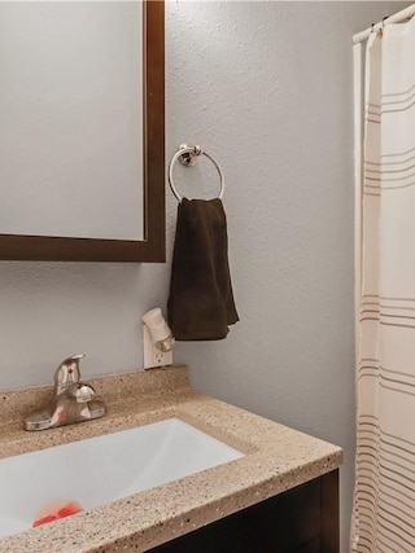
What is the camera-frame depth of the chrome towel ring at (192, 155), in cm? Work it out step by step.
Opposite edges: (166, 174), (224, 174)
Actual size across the line of sight ≈ 13.9 cm
Apparent size = 224 − 166 = 58 px
Focal length ≈ 420 px
Distance = focal length × actual size ÷ apparent size = 420 × 13.9 ÷ 58 = 100.7 cm
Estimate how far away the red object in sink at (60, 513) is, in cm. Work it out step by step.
Opposite edges: (32, 523), (82, 507)
Actual size across the line of sight ≈ 8.8 cm
Apparent size = √((82 − 32)² + (523 − 507)²) = 52 px
Distance = focal length × actual size ÷ apparent size = 420 × 8.8 ÷ 52 = 71.1 cm
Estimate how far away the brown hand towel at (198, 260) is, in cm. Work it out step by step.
Opposite edges: (202, 199), (202, 341)
Actual size across the line of sight ≈ 31.7 cm
Apparent size = 341 − 199 = 142 px
Distance = focal length × actual size ÷ apparent size = 420 × 31.7 ÷ 142 = 93.8 cm
